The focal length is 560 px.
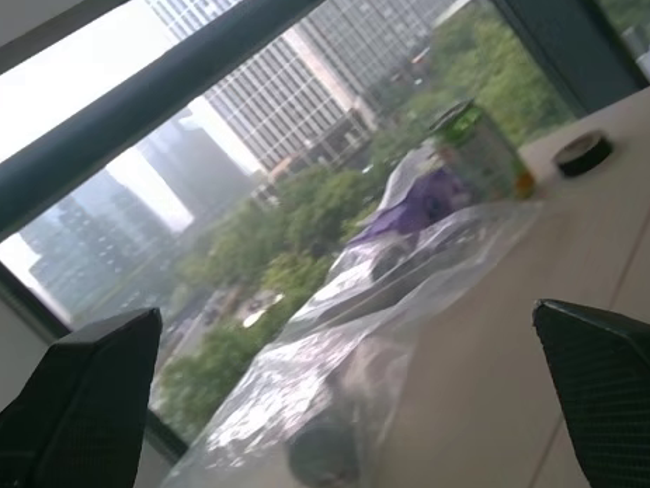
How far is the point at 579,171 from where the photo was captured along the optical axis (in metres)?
0.512

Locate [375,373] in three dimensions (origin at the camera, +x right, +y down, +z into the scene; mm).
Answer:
(34, 89, 380)

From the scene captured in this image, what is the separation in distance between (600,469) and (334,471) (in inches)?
10.49

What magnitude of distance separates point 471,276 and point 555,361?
0.335m

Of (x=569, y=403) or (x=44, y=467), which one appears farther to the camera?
(x=569, y=403)

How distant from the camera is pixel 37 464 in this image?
5.6cm

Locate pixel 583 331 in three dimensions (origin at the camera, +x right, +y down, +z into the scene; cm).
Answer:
(4.0, 1.4, 8.9)

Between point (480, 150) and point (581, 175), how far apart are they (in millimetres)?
90

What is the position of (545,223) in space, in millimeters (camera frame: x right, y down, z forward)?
(183, -16, 477)

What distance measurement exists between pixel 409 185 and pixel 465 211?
0.083 meters

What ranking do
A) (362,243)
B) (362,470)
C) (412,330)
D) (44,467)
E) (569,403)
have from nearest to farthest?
(44,467), (569,403), (362,470), (412,330), (362,243)

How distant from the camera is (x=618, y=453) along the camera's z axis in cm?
7.8

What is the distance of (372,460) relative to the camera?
1.107 ft

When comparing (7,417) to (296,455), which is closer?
(7,417)

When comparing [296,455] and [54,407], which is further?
[296,455]

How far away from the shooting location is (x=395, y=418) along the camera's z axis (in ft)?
1.227

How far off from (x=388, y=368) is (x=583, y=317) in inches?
11.93

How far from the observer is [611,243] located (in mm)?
389

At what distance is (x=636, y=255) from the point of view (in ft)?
1.175

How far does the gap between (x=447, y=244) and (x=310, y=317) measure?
0.446 ft

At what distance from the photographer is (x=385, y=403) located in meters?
0.377

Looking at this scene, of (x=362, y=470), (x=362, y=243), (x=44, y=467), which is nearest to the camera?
(x=44, y=467)

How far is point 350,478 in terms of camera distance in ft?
1.053
